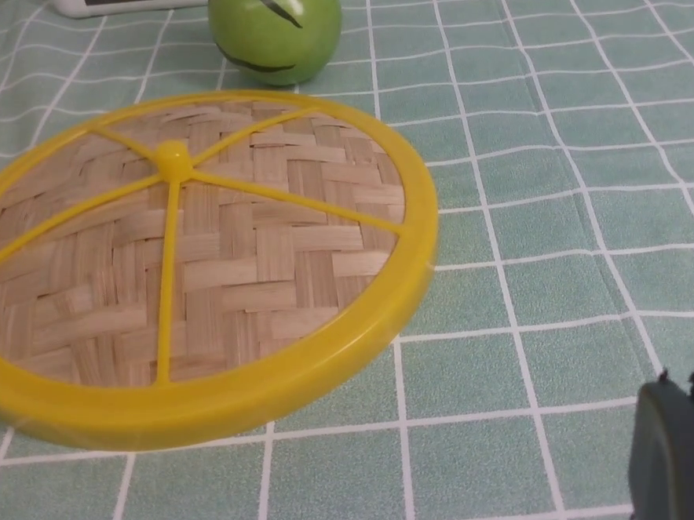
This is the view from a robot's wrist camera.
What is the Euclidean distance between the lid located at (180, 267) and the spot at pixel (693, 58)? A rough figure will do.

34 centimeters

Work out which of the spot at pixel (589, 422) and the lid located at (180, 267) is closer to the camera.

the spot at pixel (589, 422)

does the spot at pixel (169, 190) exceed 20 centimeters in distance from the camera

yes

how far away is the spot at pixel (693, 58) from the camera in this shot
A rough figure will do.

43 centimeters

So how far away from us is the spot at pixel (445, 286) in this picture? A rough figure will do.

31 centimeters

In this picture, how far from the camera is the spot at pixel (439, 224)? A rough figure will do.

34 centimeters

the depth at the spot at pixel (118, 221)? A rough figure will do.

31 centimeters

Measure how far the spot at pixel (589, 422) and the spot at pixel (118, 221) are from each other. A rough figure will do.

20 centimeters

